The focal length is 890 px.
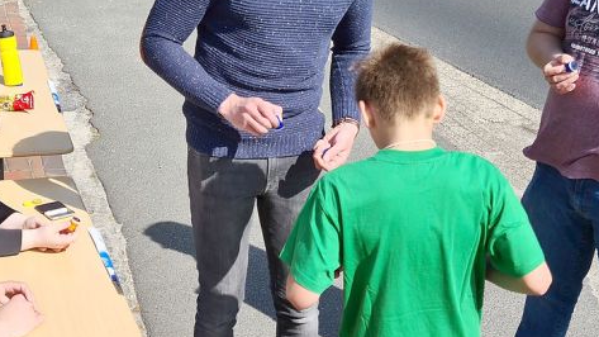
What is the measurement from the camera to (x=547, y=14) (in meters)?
3.30

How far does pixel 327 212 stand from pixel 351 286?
25cm

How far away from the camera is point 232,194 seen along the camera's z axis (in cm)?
282

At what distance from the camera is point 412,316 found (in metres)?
2.37

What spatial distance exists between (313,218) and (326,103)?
473 cm

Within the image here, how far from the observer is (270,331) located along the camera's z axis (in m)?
4.03

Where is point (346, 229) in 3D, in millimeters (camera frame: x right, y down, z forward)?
(114, 153, 2273)

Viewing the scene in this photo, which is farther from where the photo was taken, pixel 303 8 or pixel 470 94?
pixel 470 94

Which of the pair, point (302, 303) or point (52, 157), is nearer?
point (302, 303)

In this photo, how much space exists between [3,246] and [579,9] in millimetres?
2060

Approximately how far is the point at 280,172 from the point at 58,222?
758mm

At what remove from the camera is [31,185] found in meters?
3.58

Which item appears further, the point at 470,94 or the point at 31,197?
the point at 470,94

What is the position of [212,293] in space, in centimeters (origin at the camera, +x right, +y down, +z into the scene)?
(-29, 41, 295)

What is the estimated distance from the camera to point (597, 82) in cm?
304

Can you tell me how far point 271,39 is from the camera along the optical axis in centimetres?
267

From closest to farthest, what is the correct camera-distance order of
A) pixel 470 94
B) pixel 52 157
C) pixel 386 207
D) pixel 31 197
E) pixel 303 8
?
pixel 386 207 → pixel 303 8 → pixel 31 197 → pixel 52 157 → pixel 470 94

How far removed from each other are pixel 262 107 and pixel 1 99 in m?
2.15

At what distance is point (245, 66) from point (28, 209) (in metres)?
1.06

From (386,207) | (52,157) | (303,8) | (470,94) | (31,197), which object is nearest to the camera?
(386,207)

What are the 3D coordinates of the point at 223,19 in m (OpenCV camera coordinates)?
(-0.23, -0.45, 2.67)

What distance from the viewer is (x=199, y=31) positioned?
278cm

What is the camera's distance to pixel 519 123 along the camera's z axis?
21.5 feet
